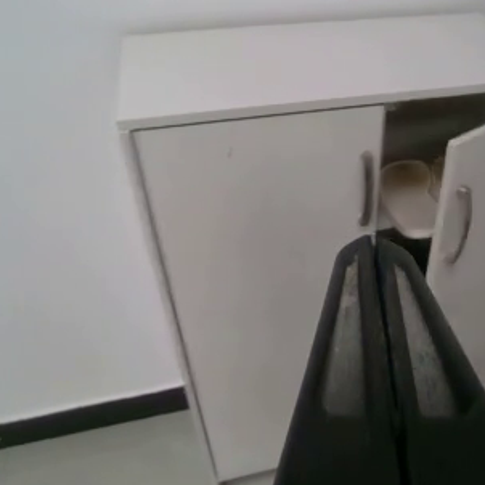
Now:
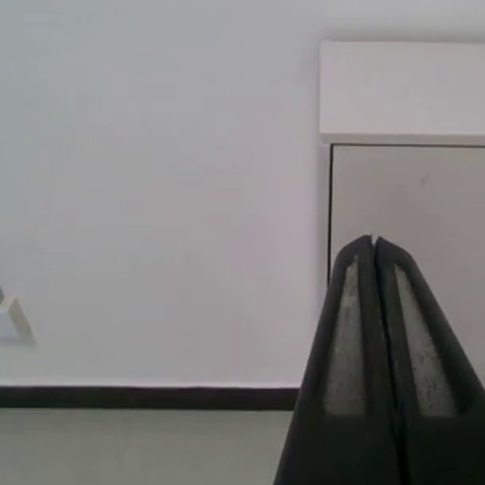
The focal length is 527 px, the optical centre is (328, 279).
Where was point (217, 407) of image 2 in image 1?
[99, 425]
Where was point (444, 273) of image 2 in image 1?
[271, 240]
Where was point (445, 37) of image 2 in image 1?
[244, 23]
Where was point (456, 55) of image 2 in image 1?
[254, 38]
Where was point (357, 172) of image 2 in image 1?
[164, 156]
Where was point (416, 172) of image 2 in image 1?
[219, 147]
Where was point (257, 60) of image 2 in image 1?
[59, 62]
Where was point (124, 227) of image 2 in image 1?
out of view
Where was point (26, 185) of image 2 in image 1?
out of view
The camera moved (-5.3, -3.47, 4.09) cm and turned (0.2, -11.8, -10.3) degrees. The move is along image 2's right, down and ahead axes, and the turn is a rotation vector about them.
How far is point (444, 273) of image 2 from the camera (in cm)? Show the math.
Match in image 1: (271, 240)
Lens distortion: small
Without the rotation = (271, 240) rotated by (-0.2, 11.8, 10.3) degrees = (387, 242)
Parallax in x = 387 - 444 = -57 px
Pixels from centre = 387 - 328 = 59 px
Depth = (focal length · move right - pixels from centre · move ahead) / parallax = (527 · (-5.3) - 59 · 4.09) / (-57) = (-2793.1 - 241.31) / (-57) = -3034.41 / (-57) = 53.2 cm
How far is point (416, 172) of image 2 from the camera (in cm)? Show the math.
Match in image 1: (219, 147)
Lens distortion: small
Without the rotation = (219, 147) rotated by (-0.2, 11.8, 10.3) degrees = (353, 144)
Parallax in x = 353 - 416 = -63 px
Pixels from centre = 353 - 328 = 25 px
Depth = (focal length · move right - pixels from centre · move ahead) / parallax = (527 · (-5.3) - 25 · 4.09) / (-63) = (-2793.1 - 102.25) / (-63) = -2895.35 / (-63) = 46.0 cm
